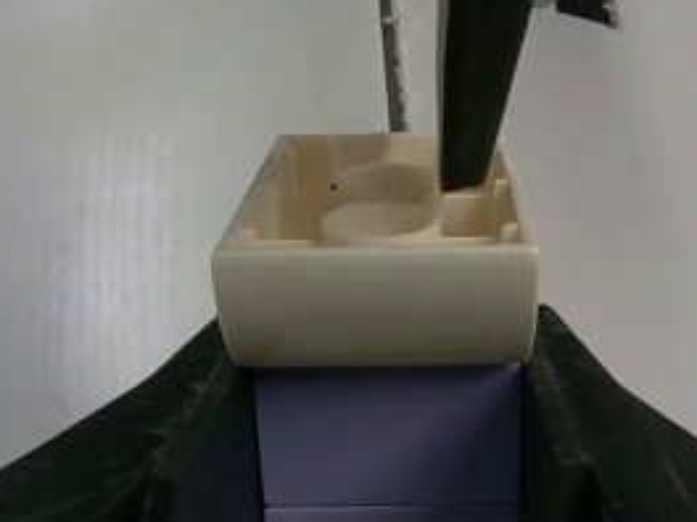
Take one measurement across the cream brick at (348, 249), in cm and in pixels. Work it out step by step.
True size ≈ 3.1 cm
Edges: (217, 249), (534, 249)
Apparent size = 534 - 217 = 317 px
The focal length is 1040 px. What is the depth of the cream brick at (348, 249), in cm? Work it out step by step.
Depth = focal length · true size / apparent size = 1040 · 3.1 / 317 = 10.2 cm
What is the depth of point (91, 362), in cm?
30.7
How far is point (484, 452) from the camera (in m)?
0.124
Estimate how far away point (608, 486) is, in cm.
8.1
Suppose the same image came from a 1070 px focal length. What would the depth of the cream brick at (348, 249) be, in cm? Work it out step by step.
Depth = focal length · true size / apparent size = 1070 · 3.1 / 317 = 10.5 cm
